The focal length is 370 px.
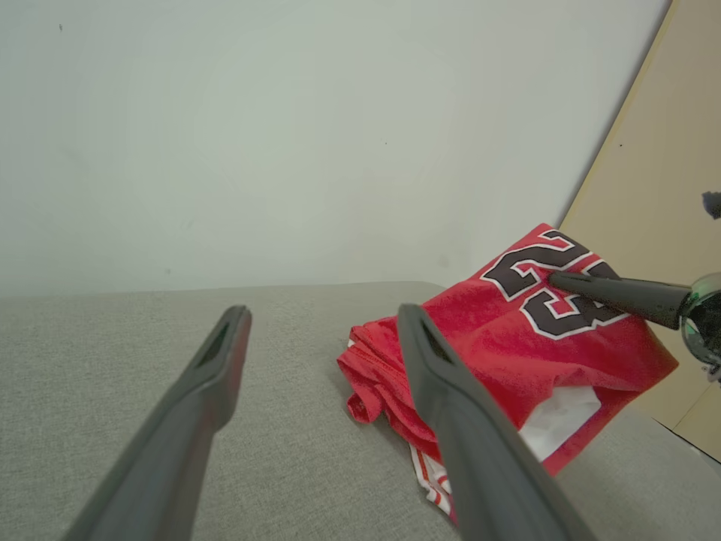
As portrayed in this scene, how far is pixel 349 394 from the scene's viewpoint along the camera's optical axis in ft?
0.979

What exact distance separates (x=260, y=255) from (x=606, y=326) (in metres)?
0.585

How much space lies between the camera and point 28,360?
0.226 metres

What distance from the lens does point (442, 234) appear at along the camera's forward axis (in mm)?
1022

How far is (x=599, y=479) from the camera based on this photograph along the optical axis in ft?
1.052

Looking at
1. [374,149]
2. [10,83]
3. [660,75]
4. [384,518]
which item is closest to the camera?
[384,518]

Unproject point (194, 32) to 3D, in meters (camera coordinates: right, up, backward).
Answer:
(-0.238, 0.344, -0.507)

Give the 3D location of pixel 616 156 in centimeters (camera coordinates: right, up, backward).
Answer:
(77.0, 34.3, -119.2)

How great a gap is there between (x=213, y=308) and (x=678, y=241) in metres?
1.284

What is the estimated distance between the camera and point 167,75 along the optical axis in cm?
50.6

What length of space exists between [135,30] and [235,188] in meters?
0.260

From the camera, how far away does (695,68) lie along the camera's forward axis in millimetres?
1069

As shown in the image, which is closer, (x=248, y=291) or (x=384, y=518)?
(x=384, y=518)

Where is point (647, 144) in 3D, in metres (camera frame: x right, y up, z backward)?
(0.825, 0.362, -1.142)

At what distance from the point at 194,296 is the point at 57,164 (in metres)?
0.303

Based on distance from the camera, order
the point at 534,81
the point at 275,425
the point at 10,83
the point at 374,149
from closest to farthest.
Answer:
the point at 275,425
the point at 10,83
the point at 374,149
the point at 534,81

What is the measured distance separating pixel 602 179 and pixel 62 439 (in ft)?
4.696

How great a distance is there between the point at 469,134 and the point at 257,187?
553 mm

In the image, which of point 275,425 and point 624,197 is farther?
point 624,197

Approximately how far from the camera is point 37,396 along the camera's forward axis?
0.202 meters

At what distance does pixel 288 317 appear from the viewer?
39.2 cm

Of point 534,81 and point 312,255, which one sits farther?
point 534,81

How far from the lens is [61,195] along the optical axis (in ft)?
1.556
